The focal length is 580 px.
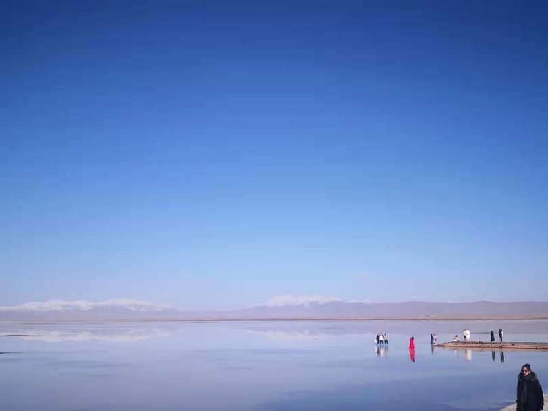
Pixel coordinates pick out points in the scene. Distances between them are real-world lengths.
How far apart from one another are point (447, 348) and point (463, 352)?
3633 mm

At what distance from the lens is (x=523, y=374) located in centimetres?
1432

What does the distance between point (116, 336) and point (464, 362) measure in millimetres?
56333

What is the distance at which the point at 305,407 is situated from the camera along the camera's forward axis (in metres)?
21.8

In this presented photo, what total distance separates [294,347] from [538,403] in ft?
138

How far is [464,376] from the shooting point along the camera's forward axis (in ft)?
96.1

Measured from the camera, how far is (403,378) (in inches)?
1137

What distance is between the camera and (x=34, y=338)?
7668 cm

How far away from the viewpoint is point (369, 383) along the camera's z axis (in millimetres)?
27492

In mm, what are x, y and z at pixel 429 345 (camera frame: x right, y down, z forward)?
(14199, 12811, 52683)

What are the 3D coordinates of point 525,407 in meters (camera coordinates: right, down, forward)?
(6.18, 4.96, 14.10)

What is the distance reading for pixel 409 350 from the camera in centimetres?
4695

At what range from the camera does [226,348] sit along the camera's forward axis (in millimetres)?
54195

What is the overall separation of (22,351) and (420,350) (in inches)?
1342

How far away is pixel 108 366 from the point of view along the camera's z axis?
1492 inches

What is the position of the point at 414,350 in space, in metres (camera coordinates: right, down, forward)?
(11.59, 11.89, 47.58)
